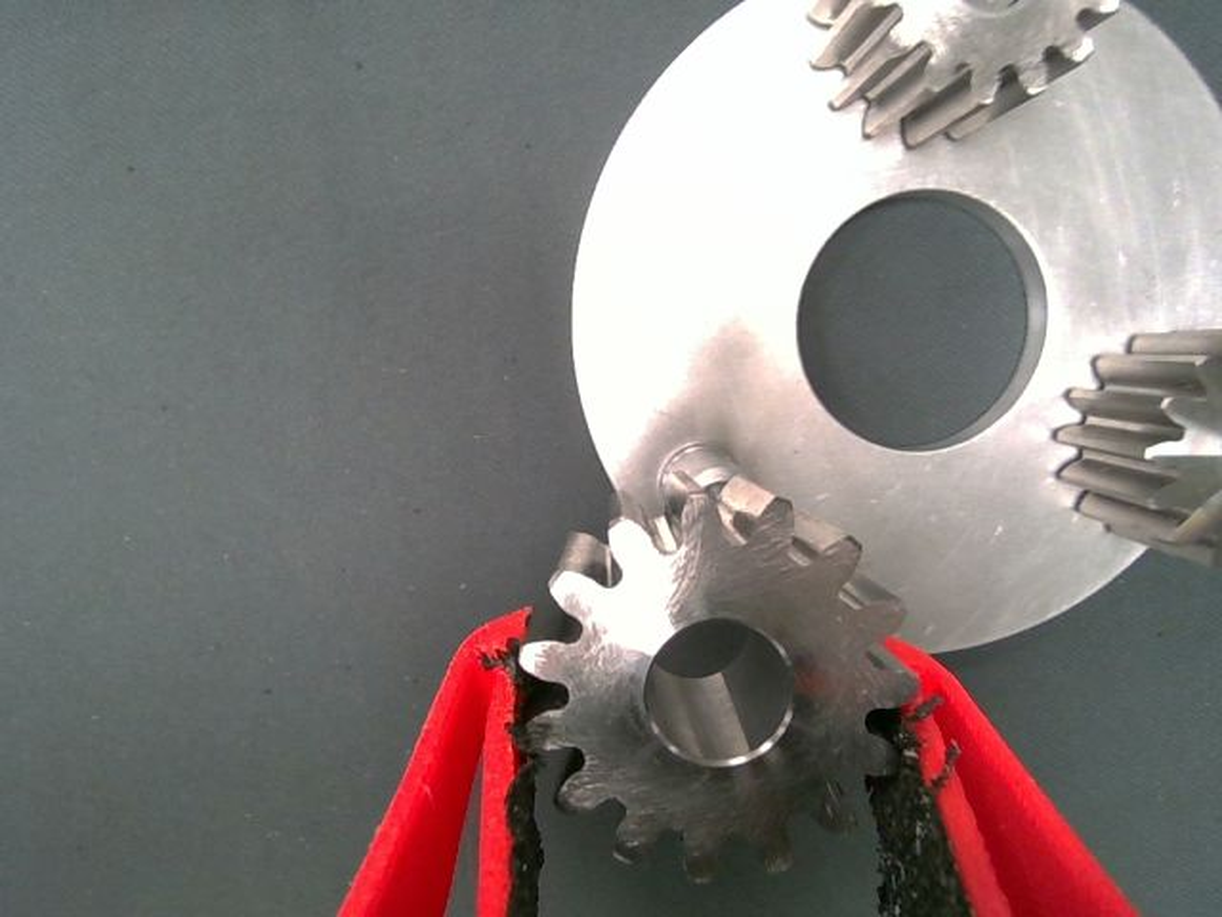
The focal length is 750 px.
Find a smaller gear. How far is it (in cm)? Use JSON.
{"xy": [1148, 469], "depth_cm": 13.3}
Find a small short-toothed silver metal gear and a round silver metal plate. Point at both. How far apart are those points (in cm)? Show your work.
Small short-toothed silver metal gear: at (690, 686), depth ≈ 8.9 cm
Round silver metal plate: at (736, 172), depth ≈ 14.1 cm
Offset in the image plane ≈ 8.3 cm
Depth offset = 14.1 − 8.9 = 5.2 cm
Straight-line distance = √(offset in the image plane² + depth offset²) = √(8.3² + 5.2²) = 9.8 cm
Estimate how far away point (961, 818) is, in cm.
7.0
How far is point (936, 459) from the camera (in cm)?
15.3
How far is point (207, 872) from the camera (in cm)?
17.1
